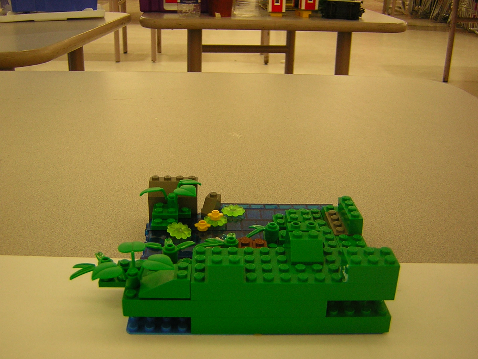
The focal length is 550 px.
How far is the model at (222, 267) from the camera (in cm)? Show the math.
Opposite edges: (73, 267), (398, 267)
True size ≈ 18.6 cm
Size in the image = 398 - 73 = 325 px
Depth = focal length × true size / size in the image = 550 × 18.6 / 325 = 31.5 cm
